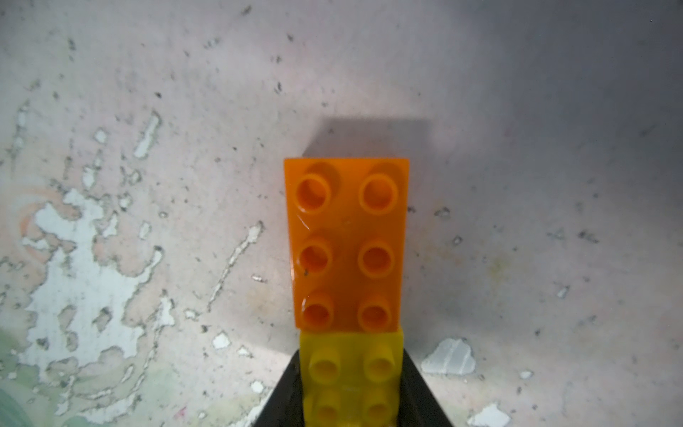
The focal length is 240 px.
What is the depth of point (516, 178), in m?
0.080
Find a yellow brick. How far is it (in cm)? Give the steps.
Location: (350, 369)
Edge pixels: (301, 378), (400, 378)
Apparent span = 400 − 301 = 99 px
Real span ≈ 3.1 cm
Depth = focal length × real span ÷ apparent span = 240 × 3.1 ÷ 99 = 7.5 cm
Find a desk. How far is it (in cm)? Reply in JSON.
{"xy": [148, 110], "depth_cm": 8.2}
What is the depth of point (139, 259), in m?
0.096
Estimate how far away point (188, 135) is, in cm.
8.3
